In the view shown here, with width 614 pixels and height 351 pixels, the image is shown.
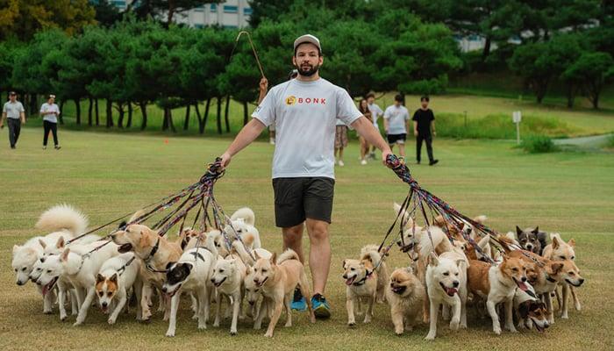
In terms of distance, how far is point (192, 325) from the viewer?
7230mm

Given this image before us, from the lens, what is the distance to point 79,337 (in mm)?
6691

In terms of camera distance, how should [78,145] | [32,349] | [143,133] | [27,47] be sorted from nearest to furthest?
[32,349] → [78,145] → [143,133] → [27,47]

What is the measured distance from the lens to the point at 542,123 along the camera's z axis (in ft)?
184

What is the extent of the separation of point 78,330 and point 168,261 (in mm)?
982

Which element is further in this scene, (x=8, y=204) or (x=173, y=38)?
(x=173, y=38)

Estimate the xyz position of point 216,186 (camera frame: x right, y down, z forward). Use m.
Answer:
(-2.15, 0.26, 18.73)

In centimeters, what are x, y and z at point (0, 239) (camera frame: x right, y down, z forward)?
(-434, 90, 1122)

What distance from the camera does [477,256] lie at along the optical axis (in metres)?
7.79

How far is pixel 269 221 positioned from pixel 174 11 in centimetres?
6874

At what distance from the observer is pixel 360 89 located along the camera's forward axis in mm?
51688

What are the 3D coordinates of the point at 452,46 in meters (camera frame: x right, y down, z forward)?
(12.66, -11.20, 69.12)

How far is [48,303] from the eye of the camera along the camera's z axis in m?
7.57

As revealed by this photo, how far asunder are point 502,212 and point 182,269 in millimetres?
9444

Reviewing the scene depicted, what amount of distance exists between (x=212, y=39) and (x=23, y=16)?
32433 millimetres

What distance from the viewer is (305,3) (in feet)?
231

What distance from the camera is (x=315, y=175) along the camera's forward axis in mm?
7539

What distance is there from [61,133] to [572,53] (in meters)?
44.9

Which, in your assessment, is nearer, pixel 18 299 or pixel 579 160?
pixel 18 299

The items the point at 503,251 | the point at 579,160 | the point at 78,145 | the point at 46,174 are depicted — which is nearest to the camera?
the point at 503,251

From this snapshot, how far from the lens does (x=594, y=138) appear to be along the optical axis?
146 feet

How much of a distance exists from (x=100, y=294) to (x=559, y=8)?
76.4 meters
